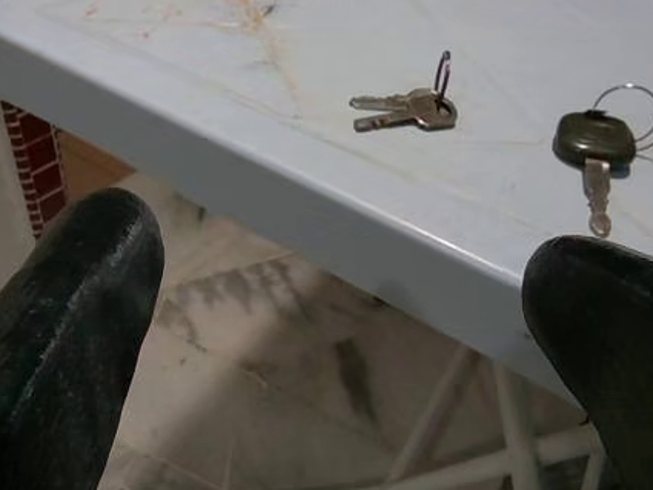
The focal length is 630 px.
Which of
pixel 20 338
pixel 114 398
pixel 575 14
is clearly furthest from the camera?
pixel 575 14

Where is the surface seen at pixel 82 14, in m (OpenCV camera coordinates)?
(-0.128, -0.121, 0.315)

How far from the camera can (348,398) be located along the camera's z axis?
3.146 feet

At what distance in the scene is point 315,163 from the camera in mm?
248

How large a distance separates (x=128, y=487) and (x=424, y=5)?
737 mm

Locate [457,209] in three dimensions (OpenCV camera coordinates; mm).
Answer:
(50, -14, 239)

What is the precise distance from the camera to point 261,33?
0.327m

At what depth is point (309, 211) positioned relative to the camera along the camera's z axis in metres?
0.245

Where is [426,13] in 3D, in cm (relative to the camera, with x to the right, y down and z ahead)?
(6.1, -14.3, 37.9)

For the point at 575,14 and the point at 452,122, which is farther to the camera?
the point at 575,14

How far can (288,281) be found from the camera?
1113 mm

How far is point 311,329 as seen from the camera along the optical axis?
1042mm

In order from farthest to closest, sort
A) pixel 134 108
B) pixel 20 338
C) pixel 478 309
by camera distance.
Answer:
1. pixel 134 108
2. pixel 478 309
3. pixel 20 338

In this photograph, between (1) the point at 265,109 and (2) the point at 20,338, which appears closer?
(2) the point at 20,338

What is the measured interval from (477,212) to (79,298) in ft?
0.627

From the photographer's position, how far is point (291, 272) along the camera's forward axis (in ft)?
3.705

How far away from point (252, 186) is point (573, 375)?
18.0cm

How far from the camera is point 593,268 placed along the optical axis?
8.8 centimetres

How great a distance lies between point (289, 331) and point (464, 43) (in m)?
0.741

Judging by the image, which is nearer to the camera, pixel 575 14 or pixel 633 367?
pixel 633 367

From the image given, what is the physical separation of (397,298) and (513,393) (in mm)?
304

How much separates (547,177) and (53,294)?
0.234 m

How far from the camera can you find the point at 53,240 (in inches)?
3.16
